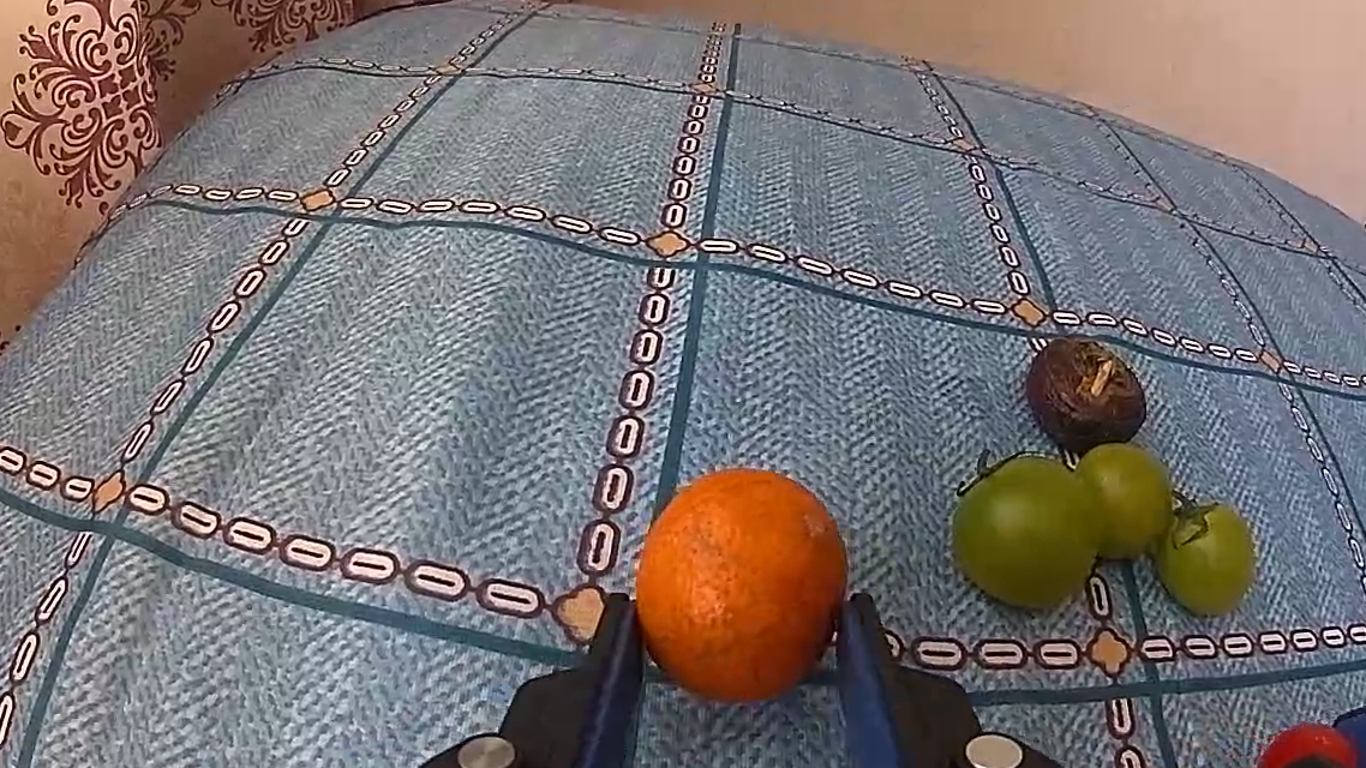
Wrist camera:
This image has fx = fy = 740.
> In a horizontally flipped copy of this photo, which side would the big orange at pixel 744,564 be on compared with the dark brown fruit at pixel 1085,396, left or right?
right
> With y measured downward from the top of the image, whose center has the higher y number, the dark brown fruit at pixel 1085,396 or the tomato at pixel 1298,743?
the tomato
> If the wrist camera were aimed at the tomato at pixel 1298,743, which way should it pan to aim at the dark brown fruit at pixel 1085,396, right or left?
left
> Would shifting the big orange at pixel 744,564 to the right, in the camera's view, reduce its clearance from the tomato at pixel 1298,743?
yes
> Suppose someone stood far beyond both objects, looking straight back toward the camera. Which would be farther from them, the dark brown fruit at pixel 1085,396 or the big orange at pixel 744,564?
the big orange
